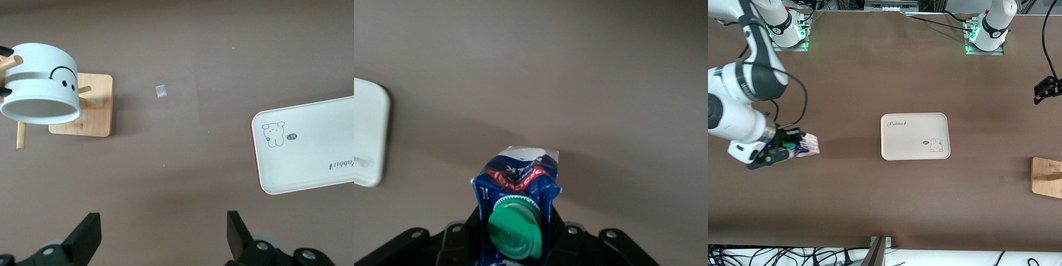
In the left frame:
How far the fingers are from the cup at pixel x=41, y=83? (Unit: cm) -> 22.7
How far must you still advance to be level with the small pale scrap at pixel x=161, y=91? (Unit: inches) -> 15.8
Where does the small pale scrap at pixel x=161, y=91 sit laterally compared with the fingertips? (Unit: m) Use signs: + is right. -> -0.034
